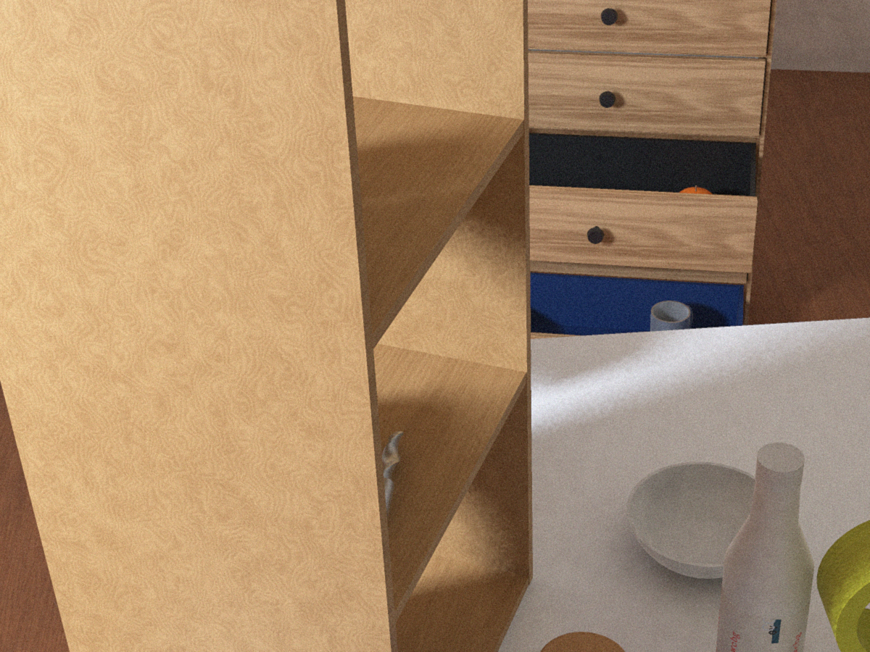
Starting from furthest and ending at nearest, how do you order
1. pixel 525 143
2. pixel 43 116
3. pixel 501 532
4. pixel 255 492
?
1. pixel 501 532
2. pixel 525 143
3. pixel 255 492
4. pixel 43 116

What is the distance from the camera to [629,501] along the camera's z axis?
125.0cm

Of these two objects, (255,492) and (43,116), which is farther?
(255,492)

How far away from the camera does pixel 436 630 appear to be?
1.184 m

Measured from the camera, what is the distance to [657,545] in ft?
4.121

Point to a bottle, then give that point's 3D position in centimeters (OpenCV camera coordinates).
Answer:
(768, 563), at (22.0, 15.7, 102.1)

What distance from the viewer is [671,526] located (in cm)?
127.8

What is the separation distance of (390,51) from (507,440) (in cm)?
31.6

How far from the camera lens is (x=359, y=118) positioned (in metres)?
1.006

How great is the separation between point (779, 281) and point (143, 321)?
232.7cm

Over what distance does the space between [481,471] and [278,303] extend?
1.361 ft

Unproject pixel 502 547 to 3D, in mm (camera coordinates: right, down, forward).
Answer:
(53, 174, 1219)

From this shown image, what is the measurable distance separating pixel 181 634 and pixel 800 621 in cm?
41.4

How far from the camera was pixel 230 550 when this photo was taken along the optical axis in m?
0.929

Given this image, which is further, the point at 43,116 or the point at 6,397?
the point at 6,397

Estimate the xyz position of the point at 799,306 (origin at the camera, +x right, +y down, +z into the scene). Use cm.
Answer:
(69.4, -3.8, 294.7)

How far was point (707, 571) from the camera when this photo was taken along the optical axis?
3.913 ft

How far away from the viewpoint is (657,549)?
3.949 ft
